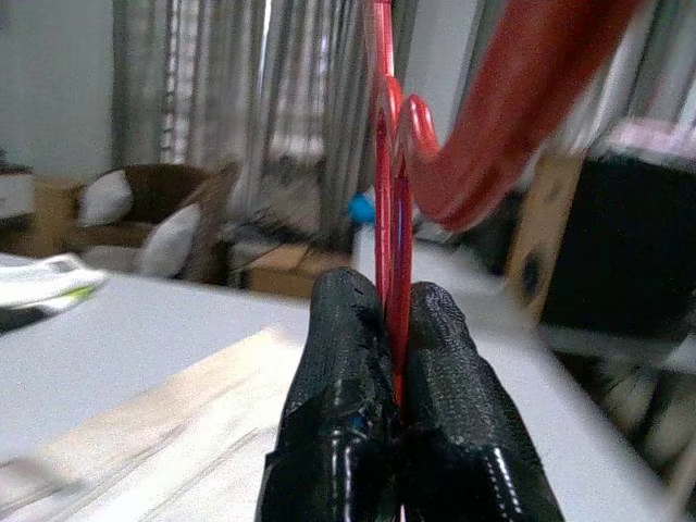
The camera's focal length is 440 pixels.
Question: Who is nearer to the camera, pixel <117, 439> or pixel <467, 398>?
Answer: Pixel <467, 398>

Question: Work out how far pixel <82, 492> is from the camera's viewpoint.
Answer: Approx. 12.5 in

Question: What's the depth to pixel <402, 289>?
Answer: Approx. 3.1 in

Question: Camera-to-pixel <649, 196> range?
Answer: Approx. 30.9 in

